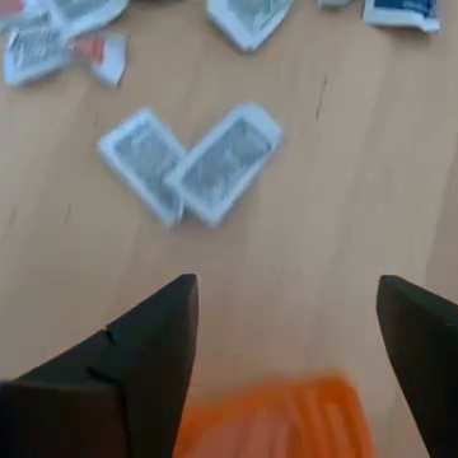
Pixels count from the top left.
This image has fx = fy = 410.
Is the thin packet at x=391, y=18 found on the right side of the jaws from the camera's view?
Yes.
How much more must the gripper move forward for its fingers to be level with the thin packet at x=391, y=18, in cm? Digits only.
14.0
